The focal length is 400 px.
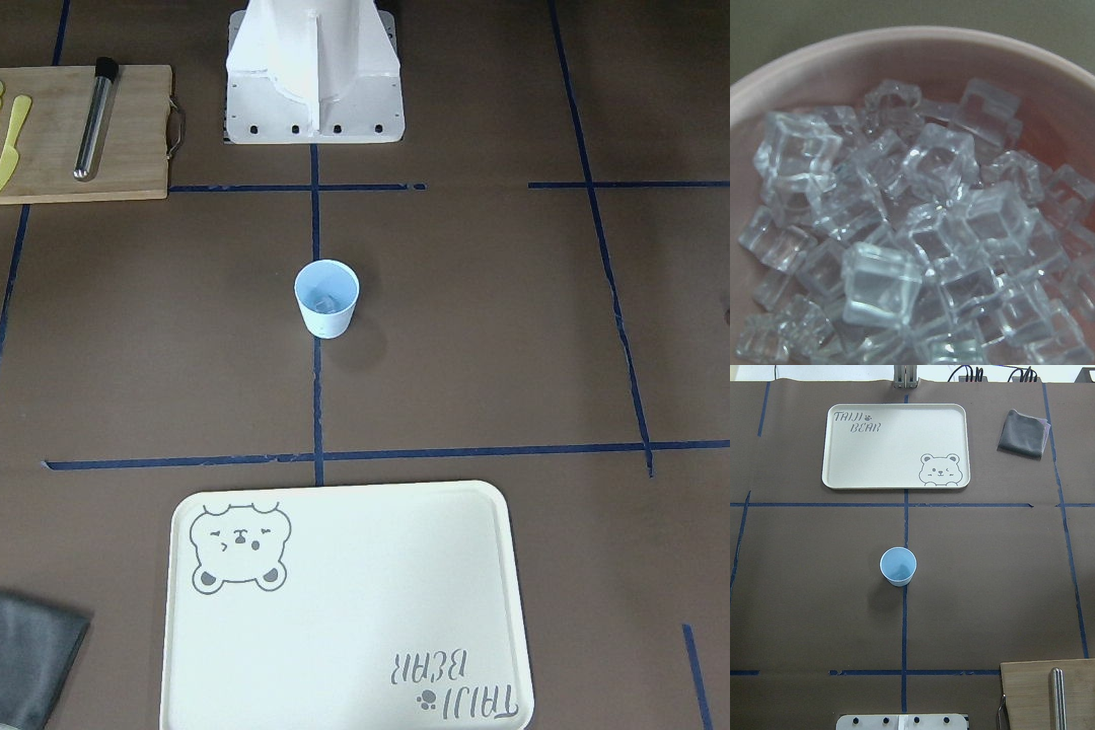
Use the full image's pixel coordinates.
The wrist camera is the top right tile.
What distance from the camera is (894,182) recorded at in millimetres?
158

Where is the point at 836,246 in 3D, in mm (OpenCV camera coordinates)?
(-32, 27, 167)

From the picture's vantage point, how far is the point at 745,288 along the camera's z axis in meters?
0.190

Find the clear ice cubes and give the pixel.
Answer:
(929, 231)

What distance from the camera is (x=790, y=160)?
0.143 meters

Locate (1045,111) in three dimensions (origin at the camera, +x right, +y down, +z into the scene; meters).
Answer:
(0.050, -0.027, 0.151)

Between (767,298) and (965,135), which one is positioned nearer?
(965,135)

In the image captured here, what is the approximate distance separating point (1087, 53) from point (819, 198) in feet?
0.525

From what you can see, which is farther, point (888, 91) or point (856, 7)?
point (856, 7)

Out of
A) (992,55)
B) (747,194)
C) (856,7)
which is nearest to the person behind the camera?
(992,55)

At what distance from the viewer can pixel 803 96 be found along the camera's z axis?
5.59 inches

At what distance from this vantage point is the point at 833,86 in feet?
0.472

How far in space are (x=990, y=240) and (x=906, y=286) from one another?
39 millimetres

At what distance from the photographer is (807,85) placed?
0.438 ft

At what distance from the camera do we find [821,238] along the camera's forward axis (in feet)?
0.577

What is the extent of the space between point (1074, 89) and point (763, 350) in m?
0.169

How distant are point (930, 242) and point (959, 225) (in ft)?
0.044

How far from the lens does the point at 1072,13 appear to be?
20.8 centimetres
